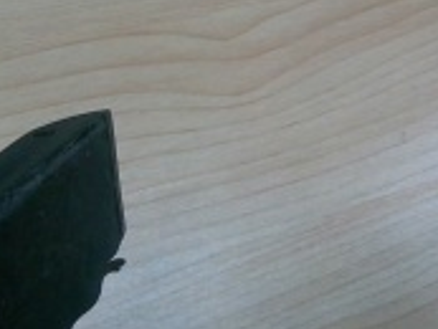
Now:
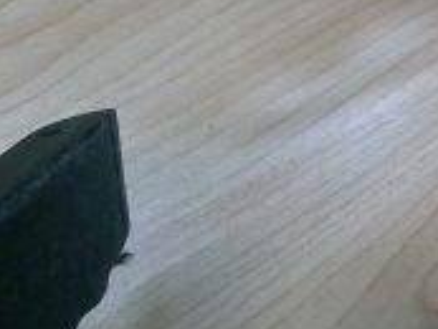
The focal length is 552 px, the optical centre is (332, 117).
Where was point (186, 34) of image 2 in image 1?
[384, 63]
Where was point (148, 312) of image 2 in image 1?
[353, 263]
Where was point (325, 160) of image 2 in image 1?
out of view
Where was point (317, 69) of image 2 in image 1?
out of view
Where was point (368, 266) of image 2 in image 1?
out of view
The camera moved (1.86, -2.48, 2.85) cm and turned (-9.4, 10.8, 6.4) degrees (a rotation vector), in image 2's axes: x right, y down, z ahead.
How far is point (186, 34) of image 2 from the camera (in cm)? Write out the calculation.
Match in image 1: (384, 63)
Lens distortion: small
Corrected for the turn = (384, 63) rotated by (9.4, -10.8, -6.4) degrees = (268, -31)
Parallax in x = 268 - 186 = 82 px
Pixels from centre = 268 - 332 = -64 px
Depth = (focal length * move right - pixels from centre * move ahead) / parallax = (552 * 1.86 - (-64) * 2.85) / 82 = (1026.72 - (-182.4)) / 82 = 1209.12 / 82 = 14.7 cm
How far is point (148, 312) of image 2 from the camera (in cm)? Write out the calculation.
Match in image 1: (353, 263)
Lens distortion: small
Corrected for the turn = (353, 263) rotated by (9.4, -10.8, -6.4) degrees = (260, 173)
Parallax in y = 173 - 312 = -139 px
Pixels from centre = 173 - 117 = 56 px
Depth = (focal length * move down - pixels from centre * move ahead) / parallax = (552 * (-2.48) - 56 * 2.85) / (-139) = (-1368.96 - 159.6) / (-139) = -1528.56 / (-139) = 11.0 cm
